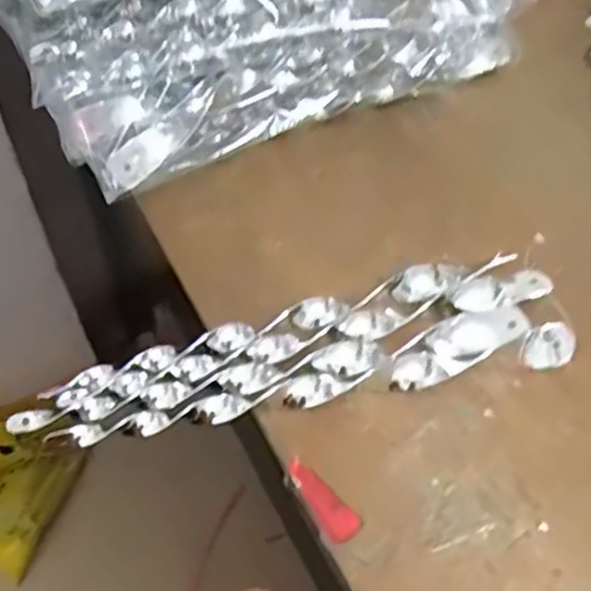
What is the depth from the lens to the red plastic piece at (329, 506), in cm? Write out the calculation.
Opposite edges: (287, 466), (356, 534)
Physical size across the view ~ 5.0 cm
Apparent size = sqrt((356 - 287)**2 + (534 - 466)**2) = 97 px
Focal length ~ 690 px
Depth = focal length * physical size / apparent size = 690 * 5.0 / 97 = 35.6 cm
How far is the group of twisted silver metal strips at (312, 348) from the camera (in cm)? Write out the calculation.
Opposite edges: (19, 435), (543, 271)
Physical size across the view ~ 31.4 cm
Apparent size = sqrt((543 - 19)**2 + (435 - 271)**2) = 549 px
Depth = focal length * physical size / apparent size = 690 * 31.4 / 549 = 39.5 cm
